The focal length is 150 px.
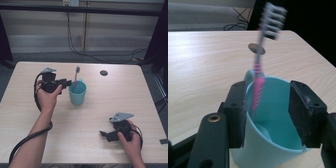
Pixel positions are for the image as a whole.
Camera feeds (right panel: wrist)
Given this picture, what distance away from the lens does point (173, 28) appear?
1445 mm

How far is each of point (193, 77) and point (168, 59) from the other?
2.39 inches

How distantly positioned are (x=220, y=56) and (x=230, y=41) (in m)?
0.071

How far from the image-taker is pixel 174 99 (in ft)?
0.751

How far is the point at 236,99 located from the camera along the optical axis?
8.2 centimetres

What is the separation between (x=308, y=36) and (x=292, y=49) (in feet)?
2.477

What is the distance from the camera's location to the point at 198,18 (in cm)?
170.7

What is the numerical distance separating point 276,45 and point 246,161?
358 millimetres

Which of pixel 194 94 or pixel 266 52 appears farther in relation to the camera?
pixel 266 52

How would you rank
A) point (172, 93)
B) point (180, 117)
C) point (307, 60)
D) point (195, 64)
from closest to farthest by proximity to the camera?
point (180, 117) < point (172, 93) < point (195, 64) < point (307, 60)

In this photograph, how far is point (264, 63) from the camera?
0.373 metres

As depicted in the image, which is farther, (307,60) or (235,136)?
(307,60)

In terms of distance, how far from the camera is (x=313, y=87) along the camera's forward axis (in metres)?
0.377

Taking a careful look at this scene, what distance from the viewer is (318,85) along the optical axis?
39.3cm

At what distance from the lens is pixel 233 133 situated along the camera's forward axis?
0.251 feet

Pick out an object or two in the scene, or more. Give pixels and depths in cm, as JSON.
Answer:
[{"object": "toothbrush", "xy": [258, 85], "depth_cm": 15.5}]

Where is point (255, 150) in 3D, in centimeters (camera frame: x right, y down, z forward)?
(0.3, 6.2, 14.2)

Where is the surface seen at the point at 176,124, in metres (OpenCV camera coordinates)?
(-0.101, 0.054, 0.205)
